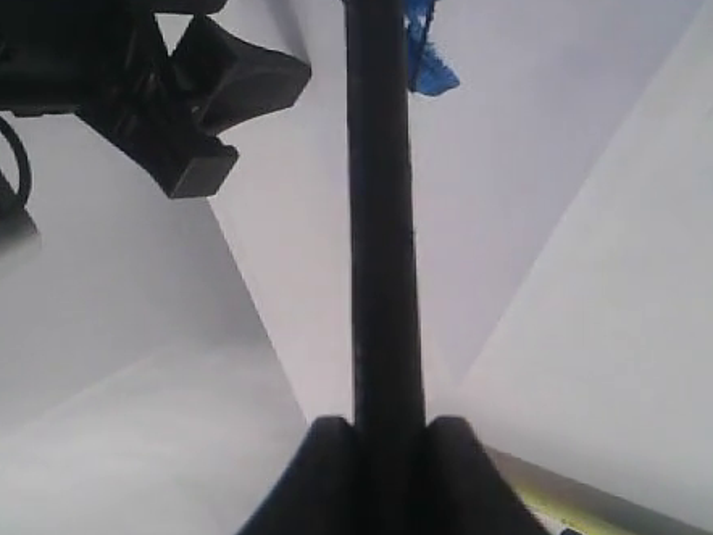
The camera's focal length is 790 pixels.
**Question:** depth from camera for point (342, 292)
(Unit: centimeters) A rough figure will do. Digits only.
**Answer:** 44

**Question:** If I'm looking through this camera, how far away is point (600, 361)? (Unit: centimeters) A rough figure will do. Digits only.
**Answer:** 25

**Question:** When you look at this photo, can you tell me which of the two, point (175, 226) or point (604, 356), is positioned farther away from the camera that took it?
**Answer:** point (175, 226)

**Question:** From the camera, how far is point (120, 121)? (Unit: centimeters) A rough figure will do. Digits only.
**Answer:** 28

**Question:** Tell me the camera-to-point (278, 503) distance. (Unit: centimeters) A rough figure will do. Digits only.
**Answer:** 9

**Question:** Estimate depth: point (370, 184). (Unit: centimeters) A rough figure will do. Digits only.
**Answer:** 11

